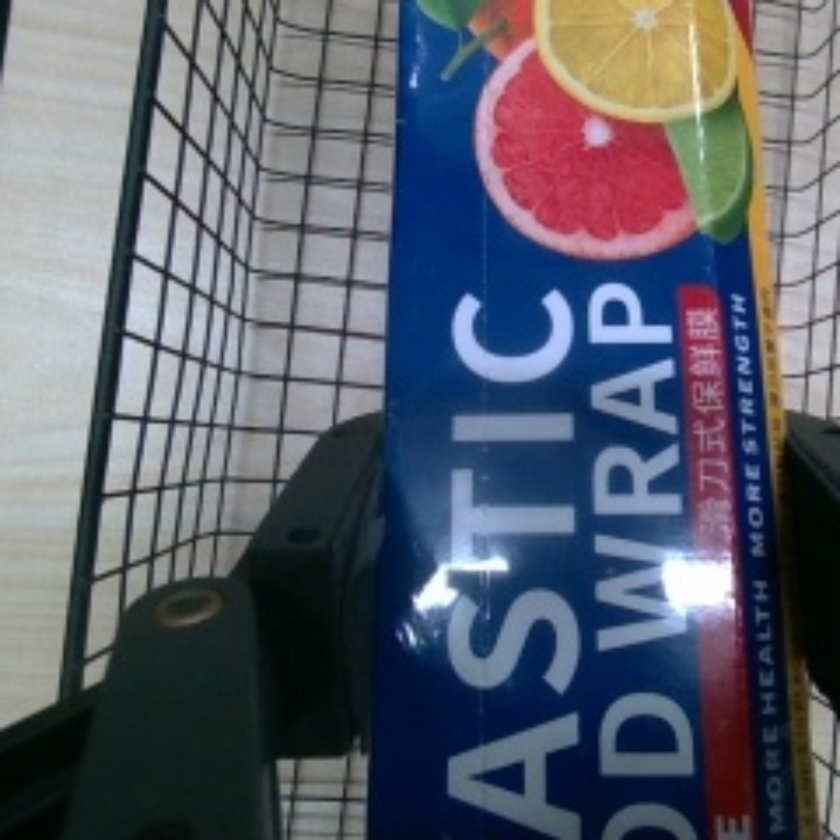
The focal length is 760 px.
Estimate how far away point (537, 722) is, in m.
0.07
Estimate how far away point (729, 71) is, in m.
0.09
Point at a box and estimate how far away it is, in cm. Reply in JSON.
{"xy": [593, 691], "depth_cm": 7.0}
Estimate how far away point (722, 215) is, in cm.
8.3
